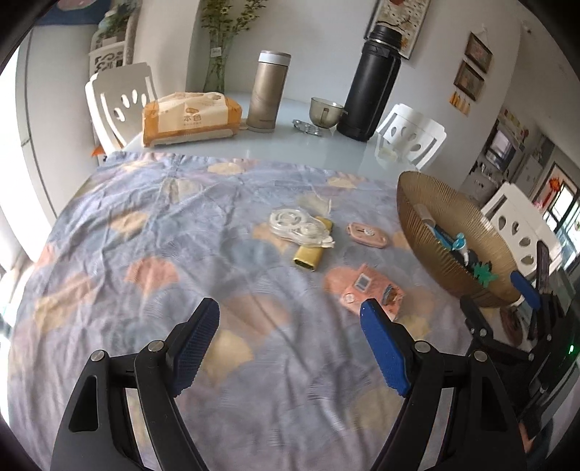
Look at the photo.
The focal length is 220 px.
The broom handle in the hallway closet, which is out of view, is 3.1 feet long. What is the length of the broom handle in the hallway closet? 3.1 feet
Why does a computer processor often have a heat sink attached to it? A heat sink draws heat away from the processor so that it doesn't overheat.
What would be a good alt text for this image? Robot grippers reach over a patterned table holding a few small items and a round bin.
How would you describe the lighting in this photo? Bright indoor light
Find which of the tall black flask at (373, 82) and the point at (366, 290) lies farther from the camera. the tall black flask
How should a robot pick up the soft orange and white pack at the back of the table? Grip it gently without squashing it
